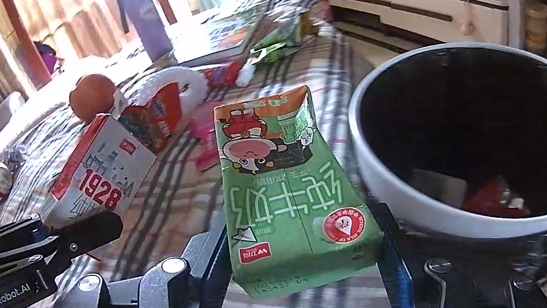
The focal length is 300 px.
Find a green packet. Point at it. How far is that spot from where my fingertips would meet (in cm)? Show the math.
Where the fingertips would meet: pixel (306, 213), depth ≈ 12.9 cm
Green packet: pixel (301, 227), depth ≈ 9.3 cm
Forward = object depth - fingertip depth = 9.3 - 12.9 = -3.6 cm
Right of the fingertips ≈ -0.2 cm
Down from the fingertips ≈ -0.5 cm
Distance = sqrt(forward^2 + right^2 + down^2) = sqrt((-3.6)^2 + (-0.2)^2 + (-0.5)^2) = 3.6 cm
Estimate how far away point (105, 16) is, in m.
2.98
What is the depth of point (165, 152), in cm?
28.8
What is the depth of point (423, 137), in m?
0.28
